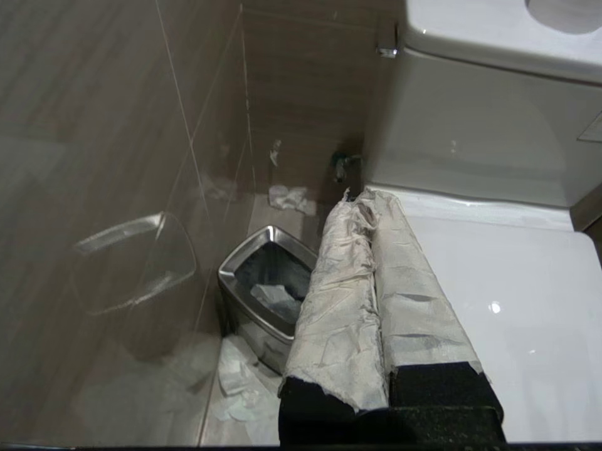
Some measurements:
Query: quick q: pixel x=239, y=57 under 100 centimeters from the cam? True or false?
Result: true
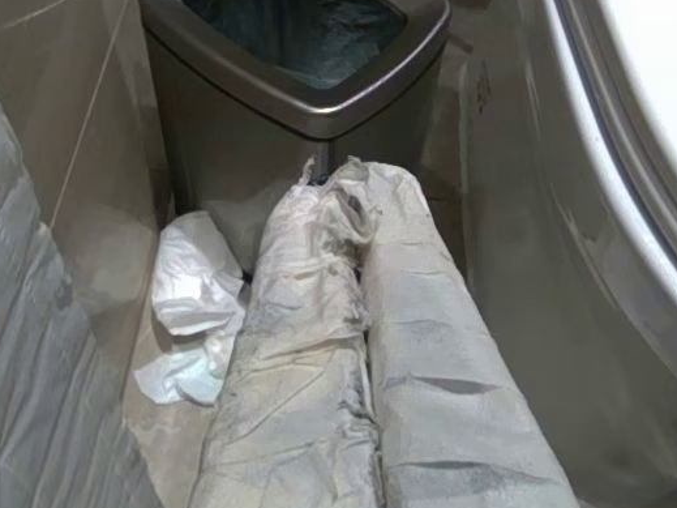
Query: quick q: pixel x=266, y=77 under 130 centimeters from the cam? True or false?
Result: true
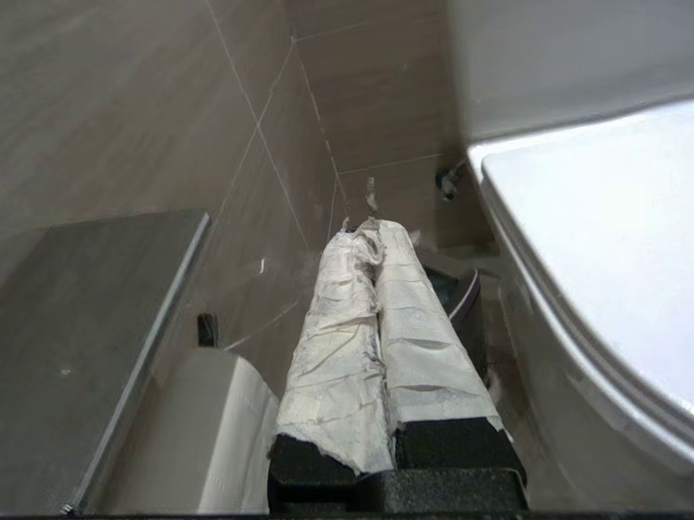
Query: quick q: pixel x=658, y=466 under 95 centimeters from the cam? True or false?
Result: true
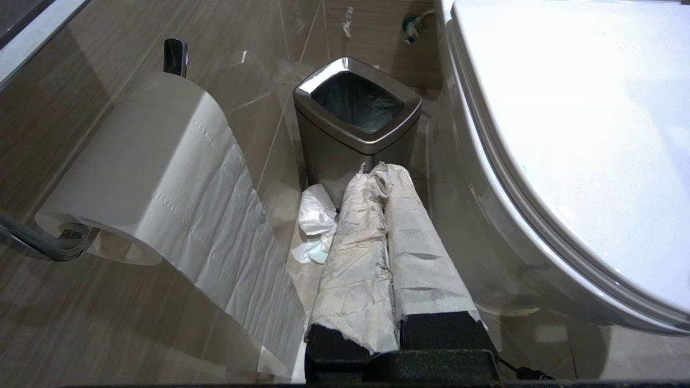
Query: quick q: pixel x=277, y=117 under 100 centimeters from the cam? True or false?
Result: true
